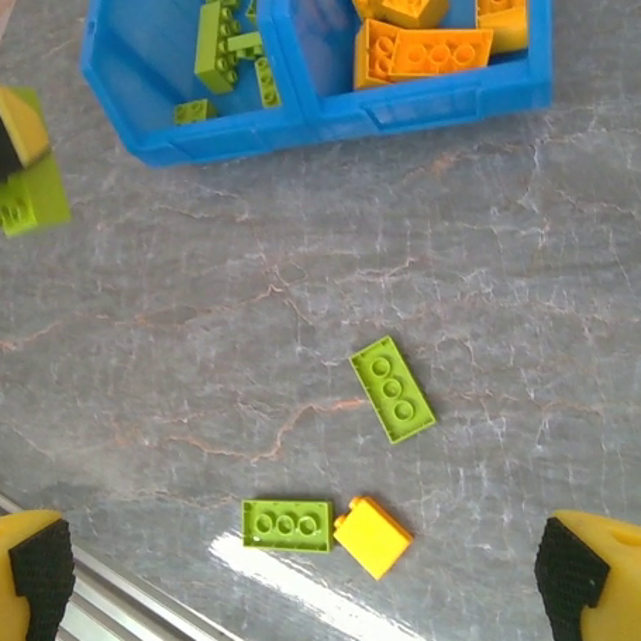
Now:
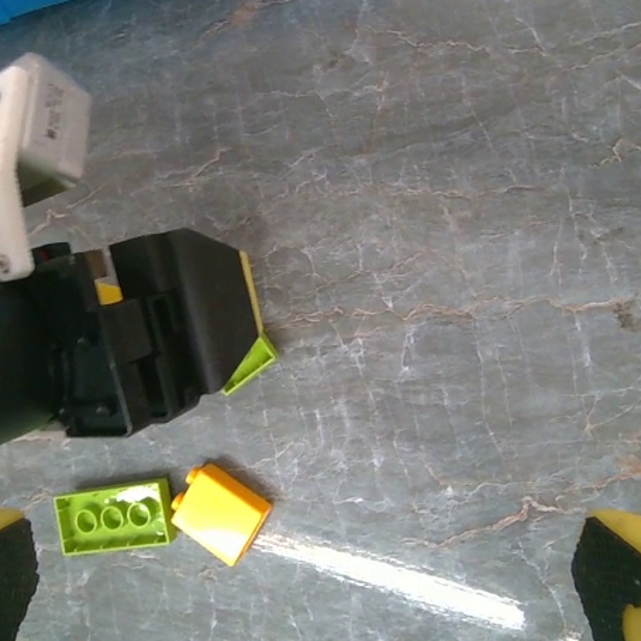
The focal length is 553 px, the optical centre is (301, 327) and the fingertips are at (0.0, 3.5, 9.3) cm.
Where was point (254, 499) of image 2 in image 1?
[401, 530]
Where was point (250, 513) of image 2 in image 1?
[397, 540]
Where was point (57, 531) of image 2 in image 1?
[239, 527]
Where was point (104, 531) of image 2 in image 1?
[277, 534]
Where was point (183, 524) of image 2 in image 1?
[343, 540]
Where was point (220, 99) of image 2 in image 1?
[415, 222]
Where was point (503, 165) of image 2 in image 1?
[638, 301]
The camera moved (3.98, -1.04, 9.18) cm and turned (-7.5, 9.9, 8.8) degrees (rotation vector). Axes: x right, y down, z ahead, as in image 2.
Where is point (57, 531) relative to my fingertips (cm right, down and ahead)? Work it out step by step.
In image 1: (239, 527)
Lens distortion: small
Corrected for the turn = (239, 527) rotated by (7.5, -9.9, -8.8) degrees = (170, 467)
Disparity in x = 170 − 57 = 113 px
Pixels from centre = 170 − 301 = -131 px
Depth = (focal length × move right − pixels from centre × move ahead) ÷ disparity = (553 × 3.98 − (-131) × 9.18) ÷ 113 = (2200.94 − (-1202.58)) ÷ 113 = 3403.52 ÷ 113 = 30.1 cm
Right of the camera ≈ -13.5 cm
Down from the camera ≈ 11.2 cm
From the fingertips = (right, down, depth) − fingertips = (-13.5, 11.2, 30.1) − (0.0, 3.5, 9.3) = (-13.5, 7.7, 20.8) cm
Would closing now pinch that exact spot? no
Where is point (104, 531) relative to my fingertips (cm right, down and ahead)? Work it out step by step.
In image 1: (277, 534)
Lens distortion: small
Corrected for the turn = (277, 534) rotated by (7.5, -9.9, -8.8) degrees = (209, 466)
Disparity in x = 209 − 104 = 105 px
Pixels from centre = 209 − 301 = -92 px
Depth = (focal length × move right − pixels from centre × move ahead) ÷ disparity = (553 × 3.98 − (-92) × 9.18) ÷ 105 = (2200.94 − (-844.56)) ÷ 105 = 3045.5 ÷ 105 = 29.0 cm
Right of the camera = (x − centre x) × depth ÷ focal length = (104 − 301) × 29.0 ÷ 553 = -10.3 cm
Down from the camera = (y − centre y) × depth ÷ focal length = (531 − 327) × 29.0 ÷ 553 = 10.7 cm
From the fingertips = (right, down, depth) − fingertips = (-10.3, 10.7, 29.0) − (0.0, 3.5, 9.3) = (-10.3, 7.2, 19.7) cm
Would closing now pinch that exact spot? no
